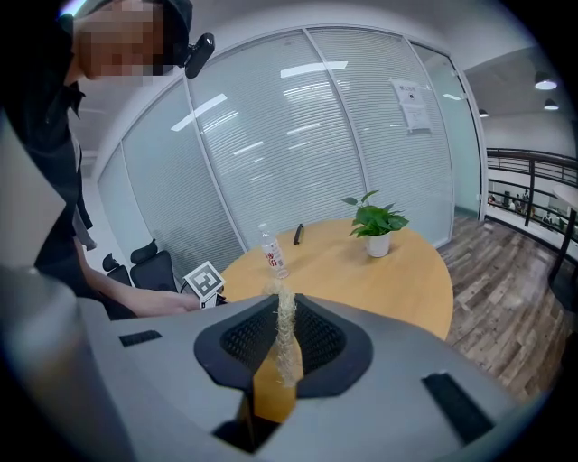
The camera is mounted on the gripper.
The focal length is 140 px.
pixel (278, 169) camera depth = 94.7 cm
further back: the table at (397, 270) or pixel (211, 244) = pixel (211, 244)
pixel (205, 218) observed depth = 111.1 cm
